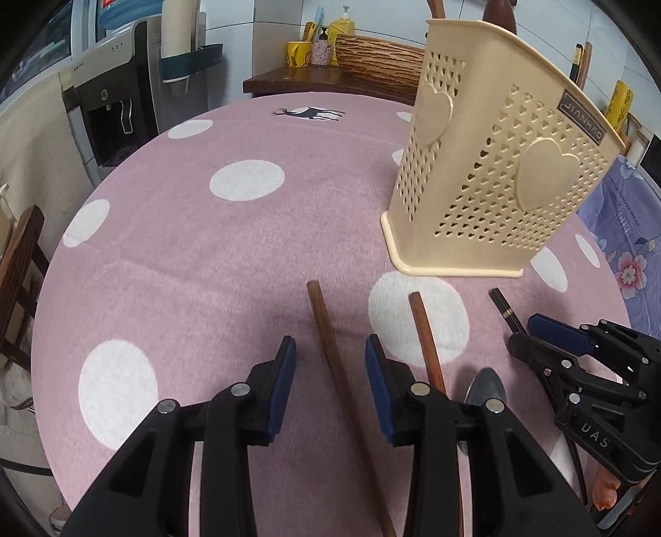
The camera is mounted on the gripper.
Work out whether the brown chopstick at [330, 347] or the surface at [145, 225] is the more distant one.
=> The surface at [145, 225], I'd say.
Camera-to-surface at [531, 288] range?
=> Roughly 17.3 cm.
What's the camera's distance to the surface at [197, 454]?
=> The depth is 8.8 cm.
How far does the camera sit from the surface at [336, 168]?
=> 23.0 cm.
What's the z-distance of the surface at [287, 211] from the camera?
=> Its depth is about 18.7 cm.
